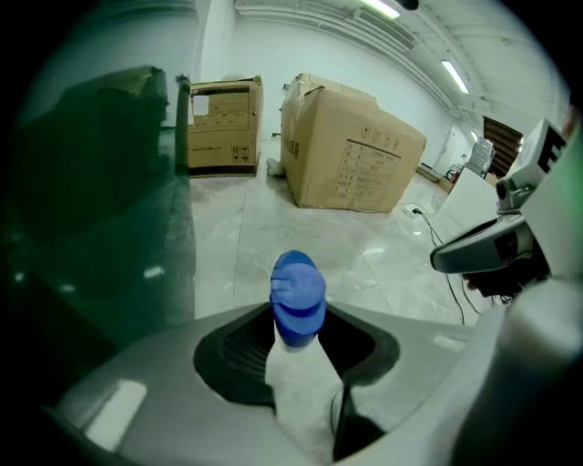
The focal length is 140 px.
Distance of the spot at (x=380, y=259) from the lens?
17.0 inches.

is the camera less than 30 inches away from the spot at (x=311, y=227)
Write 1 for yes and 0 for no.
1

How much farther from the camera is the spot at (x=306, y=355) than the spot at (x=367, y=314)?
6.4 inches.

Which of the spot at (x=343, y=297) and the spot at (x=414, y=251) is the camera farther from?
The spot at (x=414, y=251).

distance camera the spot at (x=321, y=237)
18.6 inches.

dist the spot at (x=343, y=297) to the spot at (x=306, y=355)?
6.5 inches.

